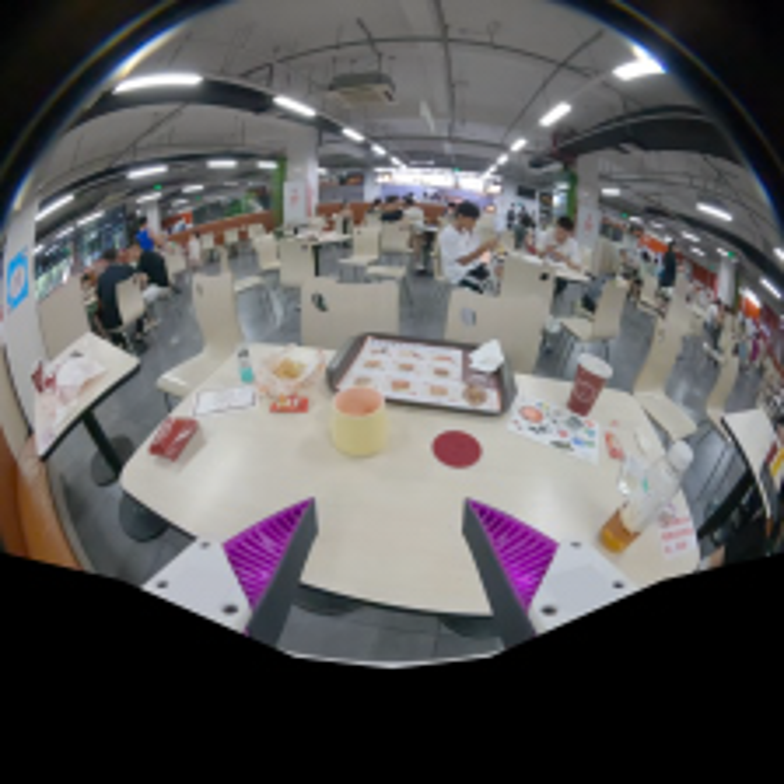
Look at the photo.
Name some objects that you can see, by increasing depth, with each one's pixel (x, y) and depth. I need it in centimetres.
red packet: [173, 435], 47.5 cm
yellow cup: [358, 428], 48.0 cm
dark red round coaster: [456, 449], 53.5 cm
dark red paper cup: [593, 376], 55.5 cm
sticker sheet: [575, 435], 56.6 cm
red packet: [288, 404], 62.2 cm
plastic bottle: [246, 372], 66.9 cm
sticker sheet: [411, 372], 73.2 cm
crumpled white napkin: [488, 358], 75.5 cm
beige chair: [474, 320], 96.4 cm
beige chair: [334, 313], 102.6 cm
beige chair: [215, 306], 129.4 cm
beige chair: [519, 278], 172.0 cm
beige chair: [603, 327], 173.3 cm
beige chair: [365, 239], 352.8 cm

